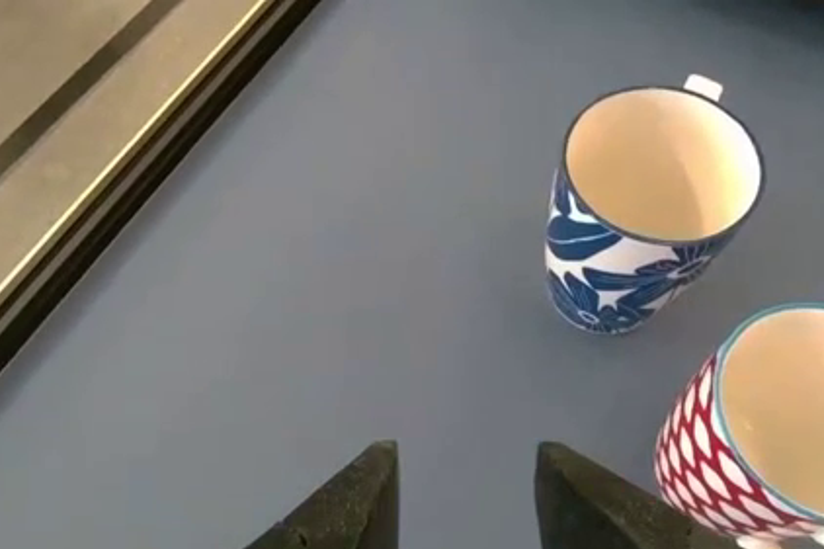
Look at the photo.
> quick check: the red-and-white patterned mug at pixel (807,450) left or right of the tool tip
Reply in plain English.
I'm going with right.
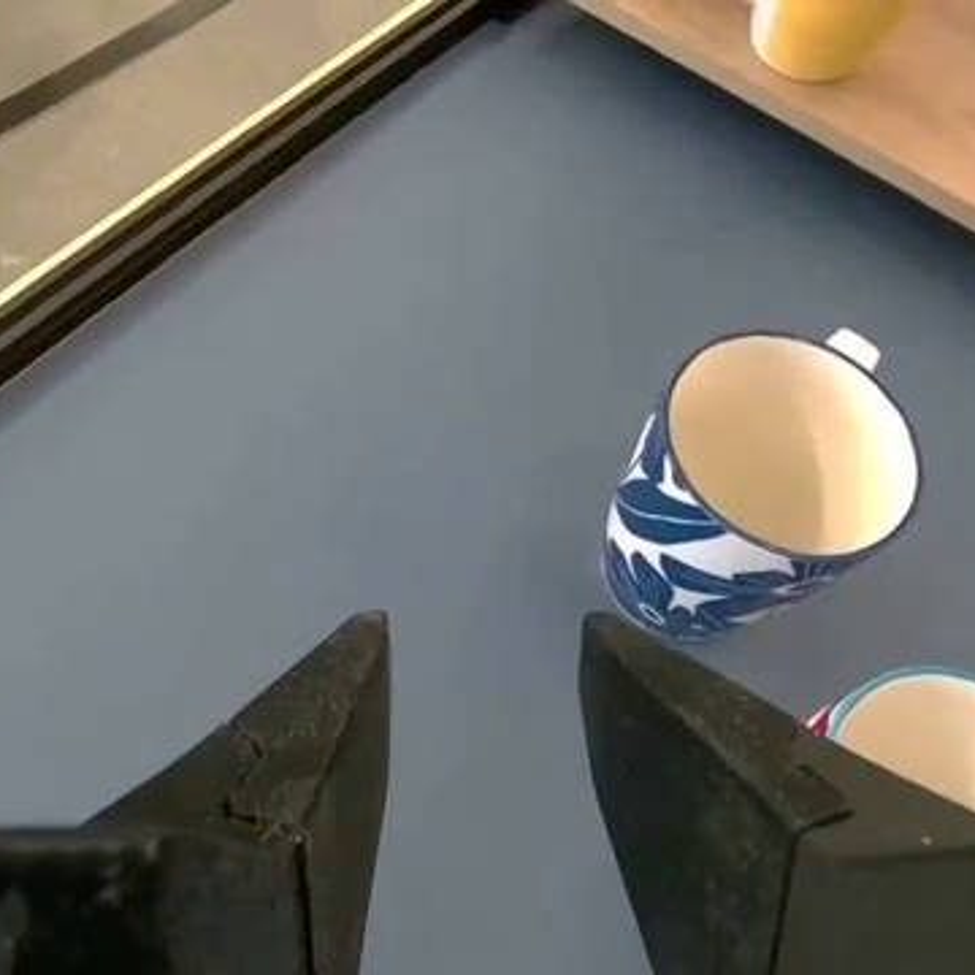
> quick check: the red-and-white patterned mug at pixel (933,721) left or right of the tool tip
Reply in plain English.
I'm going with right.
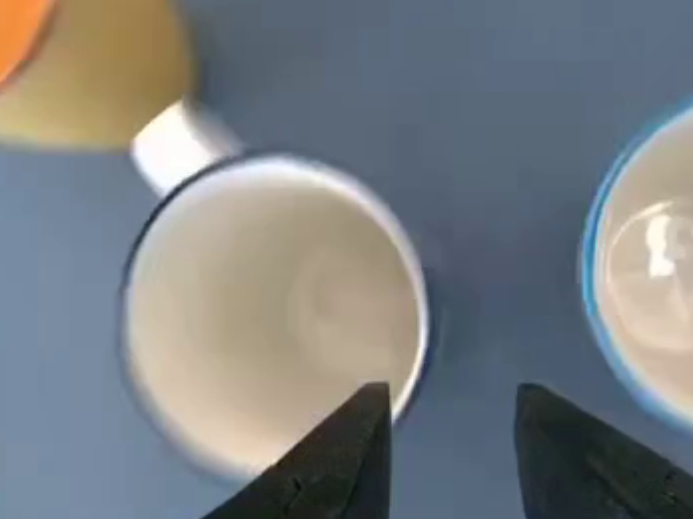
> quick check: the orange mug left or right of the tool tip
Reply in plain English.
I'm going with left.
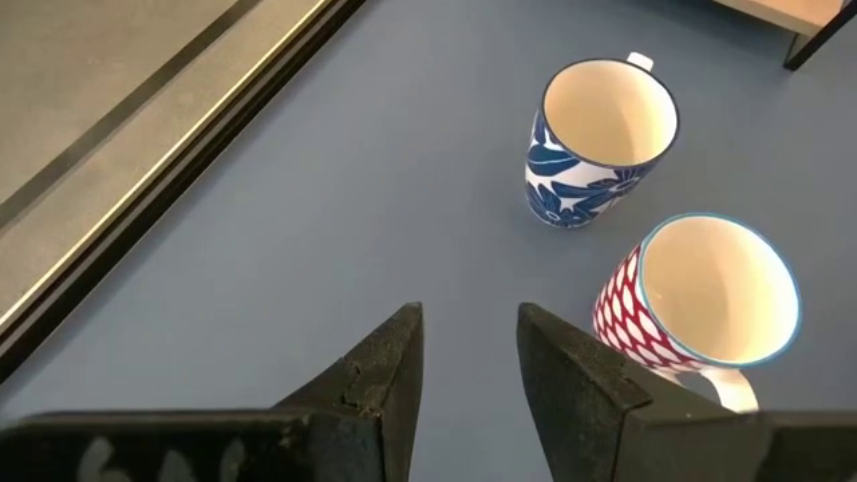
> quick check: the blue-patterned mug at pixel (605,126) left or right of the tool tip
Reply in plain English.
I'm going with right.
